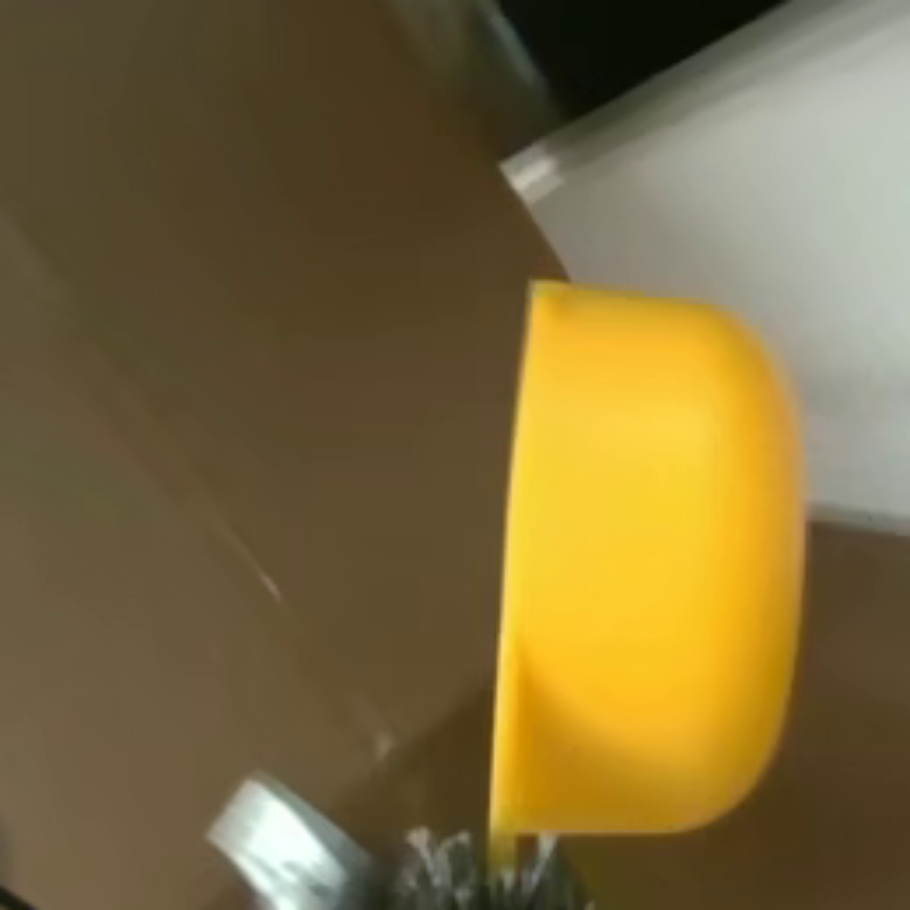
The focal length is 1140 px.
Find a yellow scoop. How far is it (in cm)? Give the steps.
Position in the image: (652, 579)
Edges: (636, 832), (669, 301)
Size in pixels = sqrt((669 - 636)**2 + (832 - 301)**2) = 532 px
True size ~ 4.8 cm
Distance from the camera = focal length * true size / size in pixels = 1140 * 4.8 / 532 = 10.3 cm
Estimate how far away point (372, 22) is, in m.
1.034
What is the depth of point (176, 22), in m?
0.968
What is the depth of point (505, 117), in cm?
108.5
